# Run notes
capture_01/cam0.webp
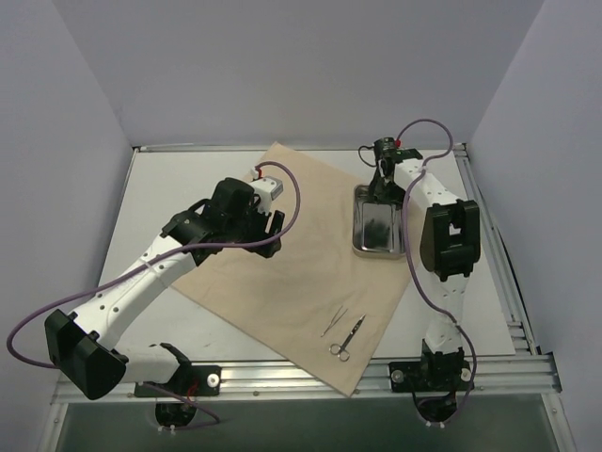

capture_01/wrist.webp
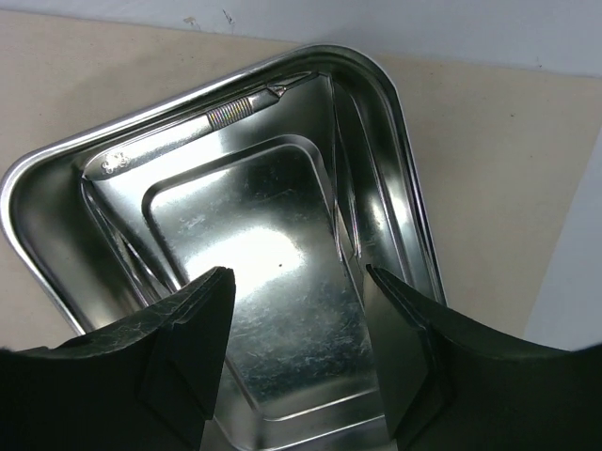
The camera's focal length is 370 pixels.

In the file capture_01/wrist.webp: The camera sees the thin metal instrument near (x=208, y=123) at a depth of 6.8 inches.
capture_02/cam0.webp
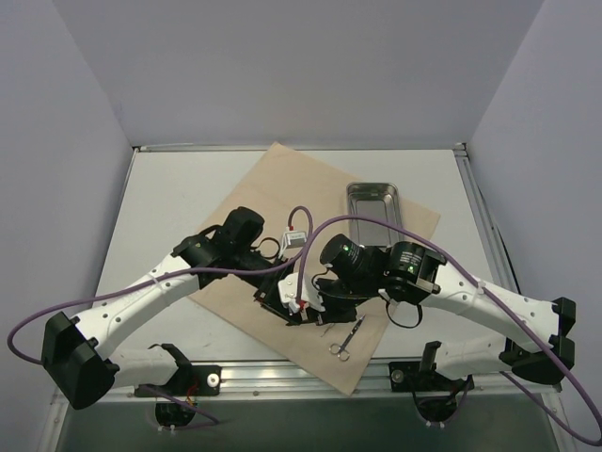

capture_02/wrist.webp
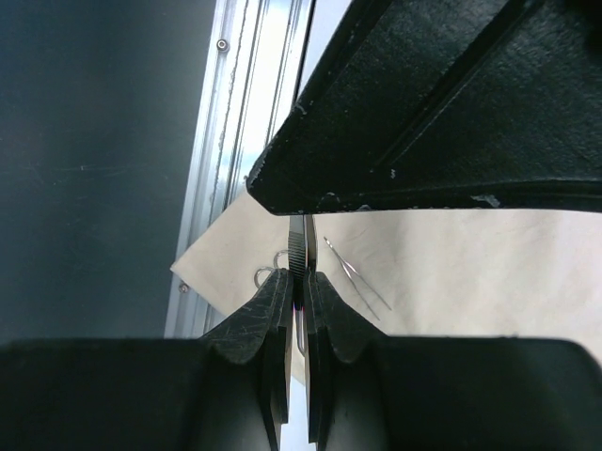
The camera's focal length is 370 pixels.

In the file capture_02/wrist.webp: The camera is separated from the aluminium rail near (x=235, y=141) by 14.2 inches.
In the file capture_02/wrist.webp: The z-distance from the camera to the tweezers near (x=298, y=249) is 5.7 inches.
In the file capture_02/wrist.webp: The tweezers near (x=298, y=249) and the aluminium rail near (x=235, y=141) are 9.6 inches apart.
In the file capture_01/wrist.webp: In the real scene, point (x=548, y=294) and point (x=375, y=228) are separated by 4.8 inches, point to point.
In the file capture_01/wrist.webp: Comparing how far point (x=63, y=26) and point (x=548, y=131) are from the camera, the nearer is point (x=63, y=26).
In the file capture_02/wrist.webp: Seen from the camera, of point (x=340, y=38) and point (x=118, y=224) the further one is point (x=118, y=224).
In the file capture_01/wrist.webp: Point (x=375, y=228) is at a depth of 7.8 inches.
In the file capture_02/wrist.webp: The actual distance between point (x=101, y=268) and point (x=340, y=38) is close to 15.0 inches.
